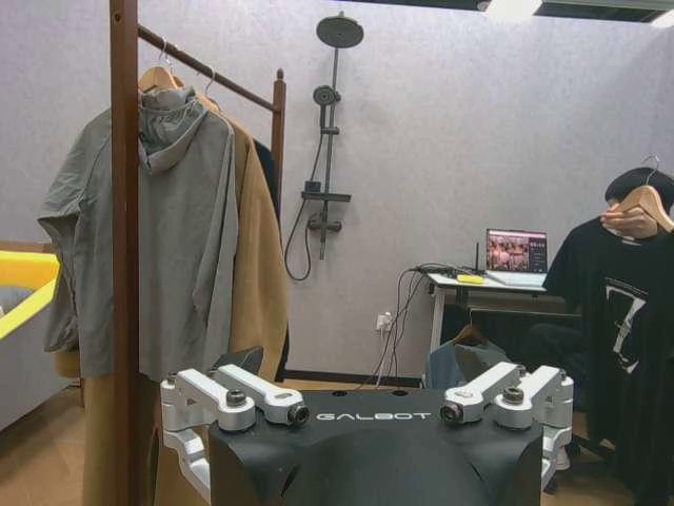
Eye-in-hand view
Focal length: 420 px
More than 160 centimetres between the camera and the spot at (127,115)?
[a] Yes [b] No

[b]

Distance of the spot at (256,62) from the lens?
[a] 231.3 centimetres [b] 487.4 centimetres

[a]

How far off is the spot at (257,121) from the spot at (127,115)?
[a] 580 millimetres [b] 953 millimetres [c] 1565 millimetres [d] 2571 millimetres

[c]

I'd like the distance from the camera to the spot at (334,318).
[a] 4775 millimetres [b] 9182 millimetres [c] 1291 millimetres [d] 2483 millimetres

[d]

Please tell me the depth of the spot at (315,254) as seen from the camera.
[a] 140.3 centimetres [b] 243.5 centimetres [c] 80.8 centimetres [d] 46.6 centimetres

[b]

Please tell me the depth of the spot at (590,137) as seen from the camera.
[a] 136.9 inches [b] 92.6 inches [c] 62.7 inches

[b]

